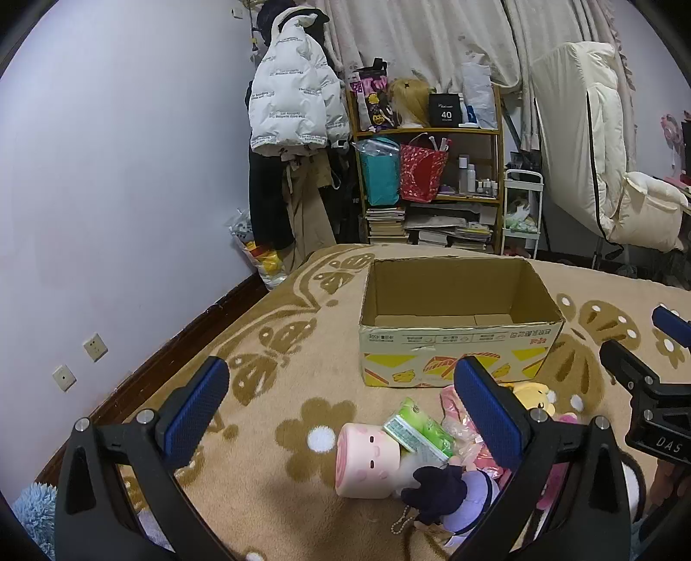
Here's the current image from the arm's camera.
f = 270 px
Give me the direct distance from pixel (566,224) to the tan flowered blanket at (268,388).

166.3 cm

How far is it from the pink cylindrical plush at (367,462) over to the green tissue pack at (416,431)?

5.4 cm

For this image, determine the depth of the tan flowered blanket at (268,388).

34.6 cm

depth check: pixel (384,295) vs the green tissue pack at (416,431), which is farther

pixel (384,295)

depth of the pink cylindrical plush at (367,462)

19.3 cm

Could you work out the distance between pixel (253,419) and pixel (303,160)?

112.0 cm

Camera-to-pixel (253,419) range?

29.8 cm

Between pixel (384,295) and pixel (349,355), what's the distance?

10.8 cm

